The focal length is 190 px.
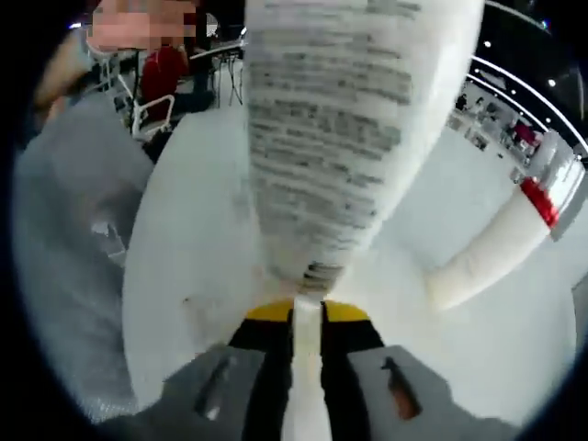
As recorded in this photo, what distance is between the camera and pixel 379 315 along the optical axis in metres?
0.123

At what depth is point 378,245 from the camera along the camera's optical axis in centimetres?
16.7

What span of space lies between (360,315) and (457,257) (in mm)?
107

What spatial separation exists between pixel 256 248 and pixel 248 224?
2.7cm

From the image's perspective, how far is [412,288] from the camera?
5.47 inches

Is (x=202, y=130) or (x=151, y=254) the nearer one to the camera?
(x=151, y=254)

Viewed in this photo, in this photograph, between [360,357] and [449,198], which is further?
[449,198]

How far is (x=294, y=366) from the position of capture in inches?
3.75

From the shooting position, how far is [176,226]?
0.156 metres

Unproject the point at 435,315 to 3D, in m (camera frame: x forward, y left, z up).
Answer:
(0.121, -0.114, -0.086)

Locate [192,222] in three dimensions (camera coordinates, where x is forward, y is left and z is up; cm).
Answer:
(16.1, 10.7, -0.7)

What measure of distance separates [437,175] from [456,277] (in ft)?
0.791

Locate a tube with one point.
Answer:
[322, 138]

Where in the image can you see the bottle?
(501,241)

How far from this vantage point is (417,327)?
116 millimetres

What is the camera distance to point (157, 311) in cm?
10.0

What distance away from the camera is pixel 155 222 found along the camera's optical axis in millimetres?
154

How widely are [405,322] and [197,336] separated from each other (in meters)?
0.153

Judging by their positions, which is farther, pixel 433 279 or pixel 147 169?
pixel 147 169
